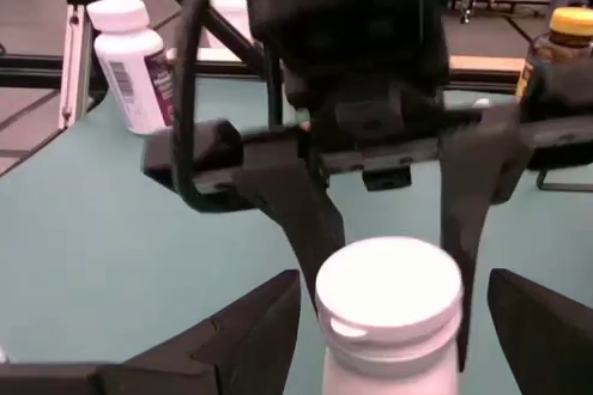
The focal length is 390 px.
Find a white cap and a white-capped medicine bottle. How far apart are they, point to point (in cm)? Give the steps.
White cap: pixel (108, 19), depth ≈ 37.0 cm
White-capped medicine bottle: pixel (391, 277), depth ≈ 9.8 cm
Gap in the image plane ≈ 32.1 cm
Depth gap = 37.0 - 9.8 = 27.2 cm
Total distance = √(gap in the image plane² + depth gap²) = √(32.1² + 27.2²) = 42.1 cm
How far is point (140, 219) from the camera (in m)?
0.332
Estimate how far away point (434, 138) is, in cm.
14.9
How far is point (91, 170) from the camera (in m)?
0.384
